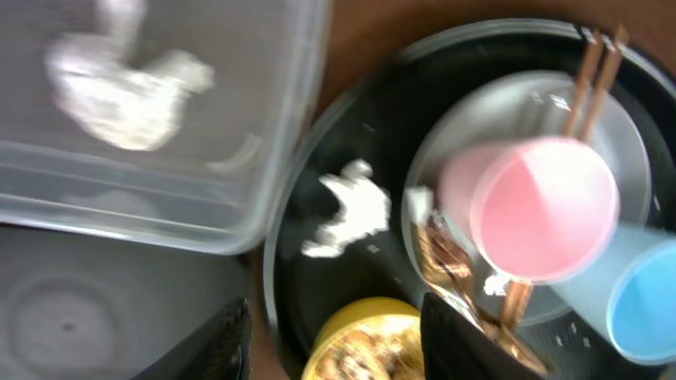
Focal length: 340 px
What's the spacing between the jaw tips and the pink cup? 13.1 cm
Estimate the left/right move needed to align the gripper with the yellow bowl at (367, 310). 2.2 cm right
Forward gap along the approach axis between gripper tips and the yellow bowl? 12.3 cm
